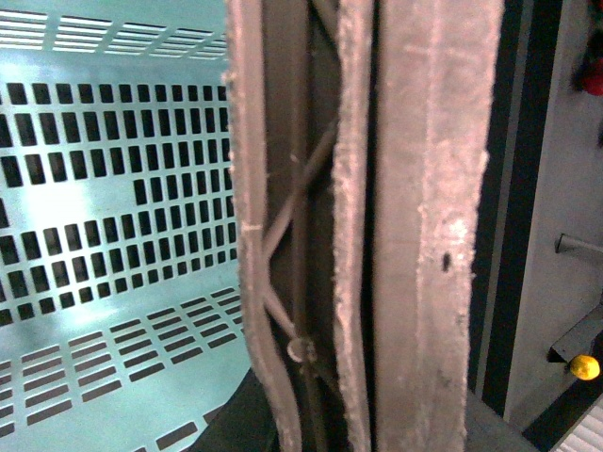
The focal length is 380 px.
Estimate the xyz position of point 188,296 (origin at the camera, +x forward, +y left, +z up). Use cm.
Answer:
(35.4, 10.6, -6.2)

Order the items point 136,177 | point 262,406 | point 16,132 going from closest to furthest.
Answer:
point 262,406 < point 16,132 < point 136,177

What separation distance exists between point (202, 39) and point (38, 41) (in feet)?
0.309

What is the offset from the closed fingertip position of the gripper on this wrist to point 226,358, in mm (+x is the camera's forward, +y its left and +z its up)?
(192, 67, -78)

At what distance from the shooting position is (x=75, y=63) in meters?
0.250

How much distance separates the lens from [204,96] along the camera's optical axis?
31.5cm

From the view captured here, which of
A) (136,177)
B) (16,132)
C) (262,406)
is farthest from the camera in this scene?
(136,177)

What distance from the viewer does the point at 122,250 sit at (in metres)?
0.307

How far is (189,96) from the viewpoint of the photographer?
1.013 feet

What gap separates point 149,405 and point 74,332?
10.0cm

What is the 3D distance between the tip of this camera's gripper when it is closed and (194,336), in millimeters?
245

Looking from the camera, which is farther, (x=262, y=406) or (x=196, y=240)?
(x=196, y=240)

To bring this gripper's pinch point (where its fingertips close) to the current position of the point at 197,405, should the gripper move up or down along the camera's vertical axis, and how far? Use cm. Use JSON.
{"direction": "down", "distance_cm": 9.7}

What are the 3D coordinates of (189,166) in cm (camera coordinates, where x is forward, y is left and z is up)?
(32.4, 9.6, 5.6)

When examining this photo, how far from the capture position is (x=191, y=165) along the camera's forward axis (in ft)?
1.064

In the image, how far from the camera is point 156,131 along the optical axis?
0.301 meters

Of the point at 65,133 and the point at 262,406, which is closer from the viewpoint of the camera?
the point at 262,406

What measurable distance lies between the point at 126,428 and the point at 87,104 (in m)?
0.222

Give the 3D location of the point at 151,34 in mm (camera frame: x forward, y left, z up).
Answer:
(224, 90, 118)

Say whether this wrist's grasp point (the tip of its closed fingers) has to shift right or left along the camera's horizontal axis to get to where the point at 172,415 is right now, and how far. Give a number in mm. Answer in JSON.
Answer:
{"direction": "left", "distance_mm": 93}

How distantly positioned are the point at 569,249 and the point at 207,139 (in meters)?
0.918

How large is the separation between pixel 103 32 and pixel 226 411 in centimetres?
23.2

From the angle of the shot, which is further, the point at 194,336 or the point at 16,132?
the point at 194,336

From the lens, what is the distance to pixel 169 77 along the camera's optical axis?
29.0 cm

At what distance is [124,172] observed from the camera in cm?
29.4

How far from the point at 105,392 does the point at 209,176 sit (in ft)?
0.613
